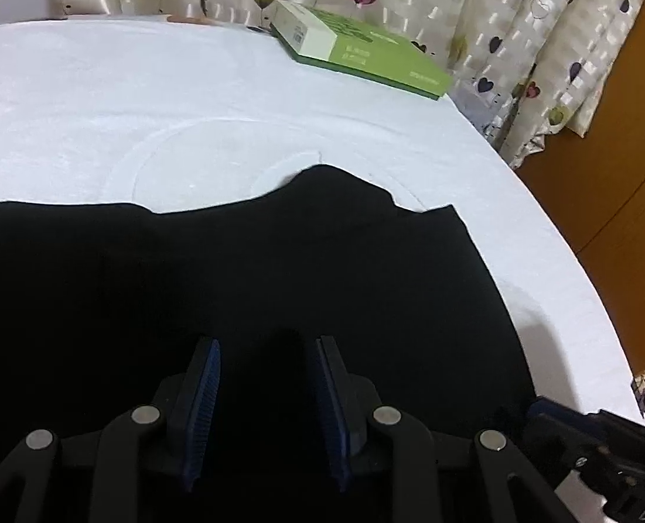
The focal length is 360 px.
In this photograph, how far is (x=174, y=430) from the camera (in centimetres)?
6.7

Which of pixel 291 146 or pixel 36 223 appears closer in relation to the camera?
pixel 36 223

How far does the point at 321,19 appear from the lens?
0.39 metres

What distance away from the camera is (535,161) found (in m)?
0.92

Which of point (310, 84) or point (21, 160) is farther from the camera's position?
point (310, 84)

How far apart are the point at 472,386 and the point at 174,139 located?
0.739 ft

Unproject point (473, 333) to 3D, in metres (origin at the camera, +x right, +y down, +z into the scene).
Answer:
(0.087, 0.040, 0.190)

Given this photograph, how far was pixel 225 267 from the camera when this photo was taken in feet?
0.49

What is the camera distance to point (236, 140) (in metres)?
0.23

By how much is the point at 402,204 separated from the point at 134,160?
0.18 m

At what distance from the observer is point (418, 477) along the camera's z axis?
5.9 centimetres

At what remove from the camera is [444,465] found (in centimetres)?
6.8

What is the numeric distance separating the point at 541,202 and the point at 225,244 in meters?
1.06

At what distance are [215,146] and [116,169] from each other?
0.07m

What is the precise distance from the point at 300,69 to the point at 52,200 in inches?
11.87

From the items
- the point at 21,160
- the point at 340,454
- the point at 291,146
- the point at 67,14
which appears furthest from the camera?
the point at 67,14

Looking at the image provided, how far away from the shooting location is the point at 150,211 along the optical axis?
0.15 meters

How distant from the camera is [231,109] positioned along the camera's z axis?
0.25 metres

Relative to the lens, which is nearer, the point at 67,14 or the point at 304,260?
the point at 304,260

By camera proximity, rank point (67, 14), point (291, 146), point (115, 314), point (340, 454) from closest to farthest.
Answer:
point (340, 454), point (115, 314), point (291, 146), point (67, 14)

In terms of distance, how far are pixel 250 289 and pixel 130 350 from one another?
56 mm

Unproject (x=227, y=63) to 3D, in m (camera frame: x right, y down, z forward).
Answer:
(-0.085, -0.192, 0.301)

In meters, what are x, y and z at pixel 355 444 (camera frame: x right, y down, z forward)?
(0.008, 0.040, 0.072)
